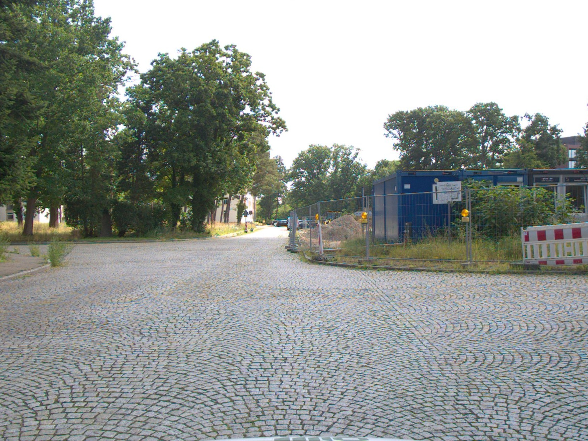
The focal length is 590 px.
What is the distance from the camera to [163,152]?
59984 millimetres

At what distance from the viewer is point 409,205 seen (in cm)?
2209

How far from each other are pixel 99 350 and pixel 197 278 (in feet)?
27.5

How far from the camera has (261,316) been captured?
9429 mm

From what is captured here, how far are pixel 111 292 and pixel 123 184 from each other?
41304mm

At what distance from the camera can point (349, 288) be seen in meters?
13.0

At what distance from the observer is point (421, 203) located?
2209cm

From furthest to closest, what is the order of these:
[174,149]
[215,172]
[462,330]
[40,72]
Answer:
[215,172] > [174,149] > [40,72] > [462,330]

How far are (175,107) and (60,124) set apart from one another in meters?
16.4

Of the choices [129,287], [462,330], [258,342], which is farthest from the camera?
[129,287]

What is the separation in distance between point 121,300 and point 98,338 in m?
3.26

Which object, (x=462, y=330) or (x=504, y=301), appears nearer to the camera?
(x=462, y=330)

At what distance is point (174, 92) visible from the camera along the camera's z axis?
52973 mm

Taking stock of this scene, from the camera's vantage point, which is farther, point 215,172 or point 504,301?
point 215,172

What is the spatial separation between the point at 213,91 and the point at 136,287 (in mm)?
37567

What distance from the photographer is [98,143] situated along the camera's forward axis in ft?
152

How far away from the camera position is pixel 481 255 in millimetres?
17508

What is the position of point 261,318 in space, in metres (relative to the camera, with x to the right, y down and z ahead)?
(-0.50, 1.43, 9.10)

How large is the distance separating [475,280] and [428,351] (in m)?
6.89

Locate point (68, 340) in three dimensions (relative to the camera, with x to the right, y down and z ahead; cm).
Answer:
(-289, 146, 759)

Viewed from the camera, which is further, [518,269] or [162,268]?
[162,268]

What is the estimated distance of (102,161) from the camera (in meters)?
50.2

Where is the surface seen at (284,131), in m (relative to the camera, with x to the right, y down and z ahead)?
(-0.94, -8.25, 57.90)
